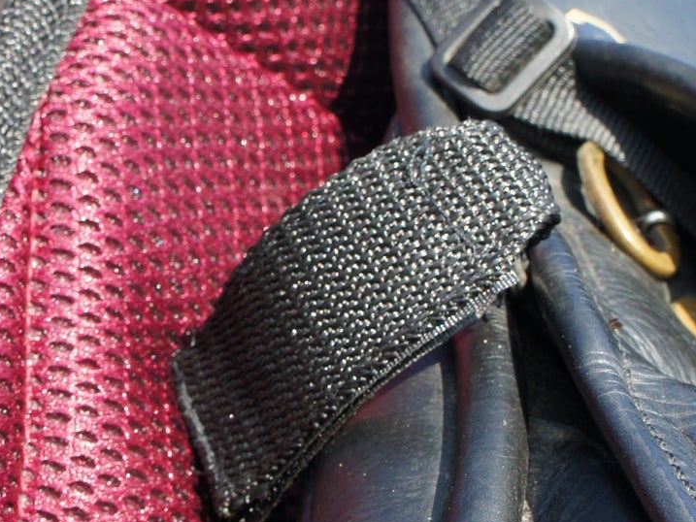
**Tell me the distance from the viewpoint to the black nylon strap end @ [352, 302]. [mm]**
366 mm.

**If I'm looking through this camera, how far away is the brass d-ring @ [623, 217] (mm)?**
393 mm.

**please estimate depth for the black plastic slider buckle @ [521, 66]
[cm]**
39.6 cm.

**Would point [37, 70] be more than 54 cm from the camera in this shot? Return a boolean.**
False

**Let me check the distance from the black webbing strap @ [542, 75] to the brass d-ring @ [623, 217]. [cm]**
3.7 cm.

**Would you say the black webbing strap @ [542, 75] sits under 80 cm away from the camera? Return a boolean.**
True

